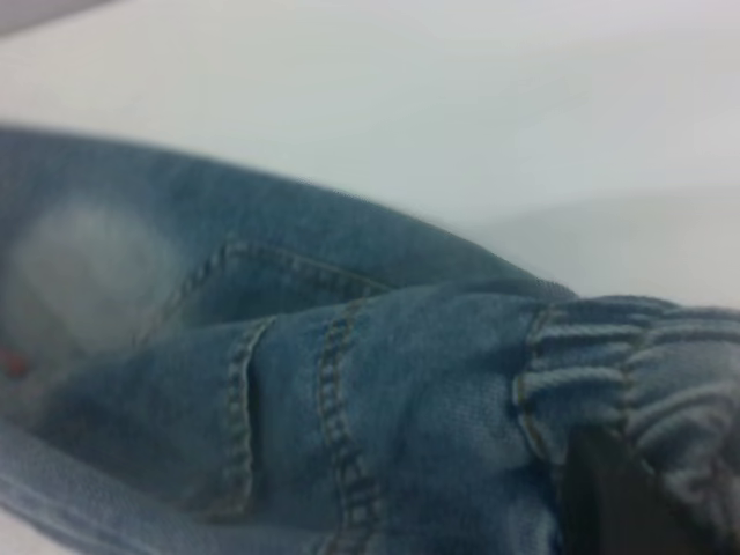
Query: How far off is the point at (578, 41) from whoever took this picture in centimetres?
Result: 29.2
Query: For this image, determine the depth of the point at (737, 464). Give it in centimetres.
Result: 10.7
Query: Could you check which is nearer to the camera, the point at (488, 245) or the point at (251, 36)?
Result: point at (488, 245)
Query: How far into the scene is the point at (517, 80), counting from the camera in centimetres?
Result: 29.5
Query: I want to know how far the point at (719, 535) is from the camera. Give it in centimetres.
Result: 10.9
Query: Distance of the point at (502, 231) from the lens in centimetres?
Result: 27.9
